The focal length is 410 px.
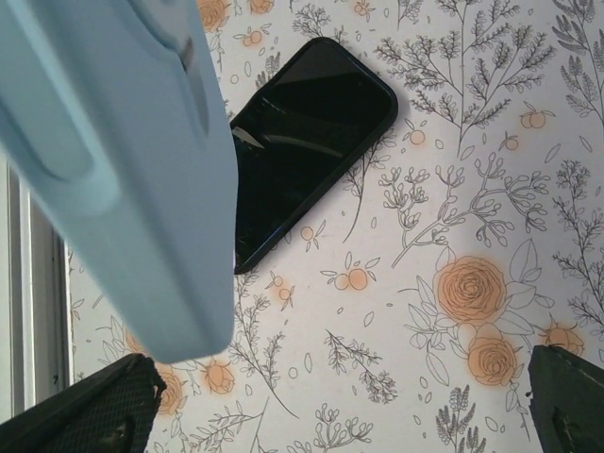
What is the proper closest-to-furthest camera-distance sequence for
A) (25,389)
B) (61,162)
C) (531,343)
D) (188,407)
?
(61,162), (531,343), (188,407), (25,389)

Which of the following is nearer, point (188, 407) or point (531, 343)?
point (531, 343)

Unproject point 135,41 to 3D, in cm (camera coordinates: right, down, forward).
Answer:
(-1.9, -2.1, 4.9)

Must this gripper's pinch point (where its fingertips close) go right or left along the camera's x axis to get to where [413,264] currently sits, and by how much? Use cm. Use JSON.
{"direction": "right", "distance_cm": 5.6}

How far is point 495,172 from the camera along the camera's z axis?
0.228 meters

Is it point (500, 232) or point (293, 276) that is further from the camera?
point (293, 276)

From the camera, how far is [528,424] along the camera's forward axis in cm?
20.8

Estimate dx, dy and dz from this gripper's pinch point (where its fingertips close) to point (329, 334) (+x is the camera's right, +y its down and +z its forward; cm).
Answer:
(0.7, 3.0, 14.8)

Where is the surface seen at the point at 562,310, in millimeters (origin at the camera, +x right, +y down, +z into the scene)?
(144, 46, 210)

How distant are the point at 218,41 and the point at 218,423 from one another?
251 millimetres

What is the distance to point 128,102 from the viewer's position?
1.79 inches

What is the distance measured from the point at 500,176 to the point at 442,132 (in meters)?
0.043

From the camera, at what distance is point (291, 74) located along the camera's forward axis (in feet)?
0.844

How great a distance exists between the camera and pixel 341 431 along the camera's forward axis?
0.767ft

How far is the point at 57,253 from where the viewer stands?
300 millimetres

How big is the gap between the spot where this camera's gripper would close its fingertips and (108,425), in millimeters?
50

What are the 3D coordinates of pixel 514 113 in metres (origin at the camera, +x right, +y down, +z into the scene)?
(0.126, -0.067, 0.229)

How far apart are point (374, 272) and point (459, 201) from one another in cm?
6.5

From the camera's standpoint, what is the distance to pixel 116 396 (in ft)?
0.276

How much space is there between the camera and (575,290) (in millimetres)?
210

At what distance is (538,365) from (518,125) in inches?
7.27

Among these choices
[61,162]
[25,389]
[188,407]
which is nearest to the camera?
[61,162]

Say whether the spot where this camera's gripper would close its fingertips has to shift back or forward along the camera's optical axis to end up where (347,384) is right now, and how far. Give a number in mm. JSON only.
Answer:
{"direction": "forward", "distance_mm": 142}

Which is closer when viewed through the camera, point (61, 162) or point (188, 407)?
point (61, 162)

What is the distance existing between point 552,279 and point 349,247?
11.6cm

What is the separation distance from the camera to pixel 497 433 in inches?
8.33

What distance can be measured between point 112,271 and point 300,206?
19.7 cm
